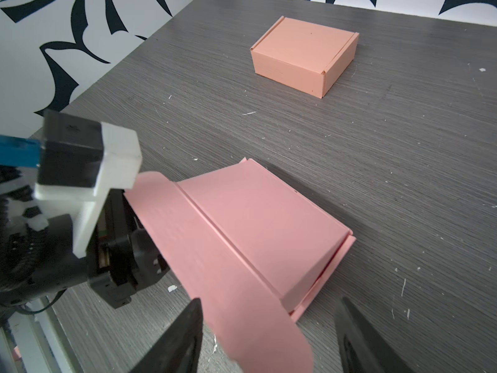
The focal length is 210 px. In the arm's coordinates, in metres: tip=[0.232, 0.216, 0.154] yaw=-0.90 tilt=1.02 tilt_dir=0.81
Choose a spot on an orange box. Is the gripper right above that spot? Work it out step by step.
Orange box: at (303, 53)
Where the gripper would land: (281, 310)
Gap right in the image ≈ 0.040 m
Gap up in the image ≈ 0.343 m
Image right, in the arm's axes = (cos(yaw), sin(yaw)) = (cos(-0.90), sin(-0.90)) = (0.622, -0.783)
Image up, in the arm's axes = (-sin(yaw), cos(yaw)) = (0.783, 0.622)
Move = gap right × image right + gap up × image up = 0.040 × (0.622, -0.783) + 0.343 × (0.783, 0.622) = (0.293, 0.182) m
Goal = tip + move = (0.232, 0.216) + (0.293, 0.182) = (0.525, 0.398) m
Distance to move = √(0.293² + 0.182²) = 0.345 m
Lined up (within 0.02 m)? 0.345 ≥ 0.02, so no
